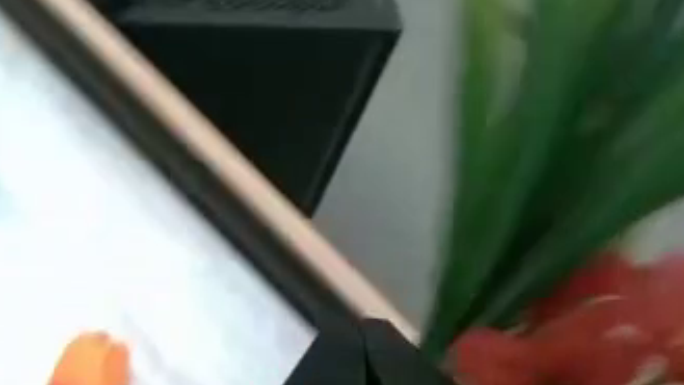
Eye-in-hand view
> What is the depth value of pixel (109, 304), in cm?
35.0
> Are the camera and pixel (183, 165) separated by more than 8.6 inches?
Yep
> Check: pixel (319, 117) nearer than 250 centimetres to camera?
Yep
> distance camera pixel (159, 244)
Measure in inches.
14.8
